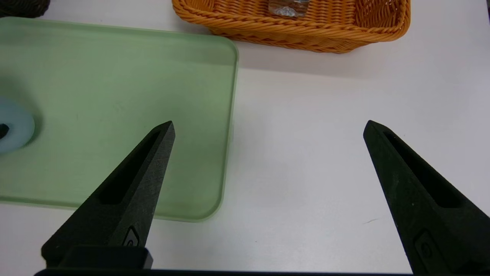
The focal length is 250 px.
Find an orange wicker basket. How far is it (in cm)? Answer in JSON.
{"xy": [255, 28], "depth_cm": 29.7}
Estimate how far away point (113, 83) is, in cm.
36.5
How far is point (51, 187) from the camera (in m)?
0.328
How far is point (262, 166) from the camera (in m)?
0.342
